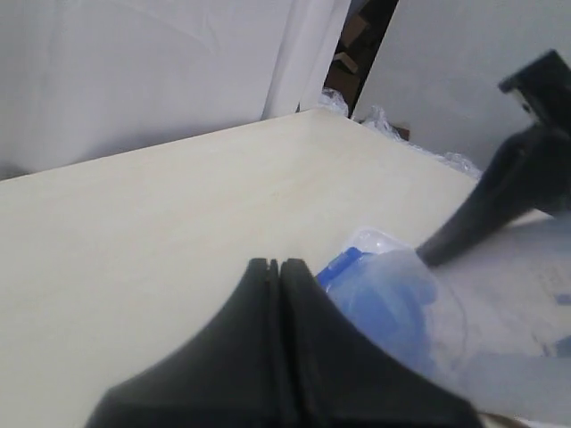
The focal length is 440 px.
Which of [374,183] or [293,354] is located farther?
[374,183]

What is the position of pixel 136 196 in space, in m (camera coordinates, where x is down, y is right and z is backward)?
(0.003, -0.155, -0.462)

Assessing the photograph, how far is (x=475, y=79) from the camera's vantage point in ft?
6.856

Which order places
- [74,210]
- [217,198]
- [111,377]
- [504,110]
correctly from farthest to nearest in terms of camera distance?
[504,110]
[217,198]
[74,210]
[111,377]

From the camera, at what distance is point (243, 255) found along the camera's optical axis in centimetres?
43.1

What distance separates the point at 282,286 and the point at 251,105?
699mm

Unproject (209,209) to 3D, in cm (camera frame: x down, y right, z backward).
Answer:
(1.8, -8.2, -48.4)

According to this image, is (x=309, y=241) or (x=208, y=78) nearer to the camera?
(x=309, y=241)

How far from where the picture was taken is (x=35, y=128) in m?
0.441

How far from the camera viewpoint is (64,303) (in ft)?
1.040

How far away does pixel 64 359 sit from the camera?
28.0cm

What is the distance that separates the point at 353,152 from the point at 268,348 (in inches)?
29.99

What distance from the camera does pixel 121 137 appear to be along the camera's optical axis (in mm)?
548

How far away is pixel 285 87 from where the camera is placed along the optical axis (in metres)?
0.851

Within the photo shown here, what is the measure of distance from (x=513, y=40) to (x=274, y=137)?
1698 millimetres

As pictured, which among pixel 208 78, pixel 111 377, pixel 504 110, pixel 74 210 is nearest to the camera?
pixel 111 377

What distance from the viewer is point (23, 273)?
0.330m

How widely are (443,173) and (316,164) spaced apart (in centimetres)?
32.7

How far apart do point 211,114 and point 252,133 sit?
0.264 feet

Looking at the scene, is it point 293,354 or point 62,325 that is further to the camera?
point 62,325

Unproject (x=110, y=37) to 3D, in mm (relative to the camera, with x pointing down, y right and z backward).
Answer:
(-163, -180, -461)

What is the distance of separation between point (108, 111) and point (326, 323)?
491 millimetres

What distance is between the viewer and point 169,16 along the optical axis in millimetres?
518
